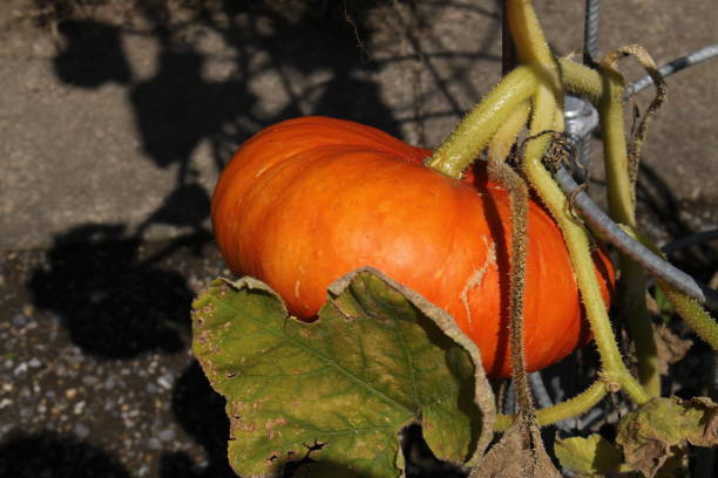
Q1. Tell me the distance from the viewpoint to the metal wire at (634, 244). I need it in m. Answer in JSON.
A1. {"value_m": 0.719}

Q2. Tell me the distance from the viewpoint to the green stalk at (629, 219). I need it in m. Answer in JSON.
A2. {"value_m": 0.869}

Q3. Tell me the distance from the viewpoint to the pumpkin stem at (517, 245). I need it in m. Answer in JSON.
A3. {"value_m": 0.702}

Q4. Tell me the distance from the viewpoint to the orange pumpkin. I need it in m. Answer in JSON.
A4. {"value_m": 0.760}

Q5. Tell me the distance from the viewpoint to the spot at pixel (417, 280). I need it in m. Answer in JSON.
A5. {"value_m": 0.763}

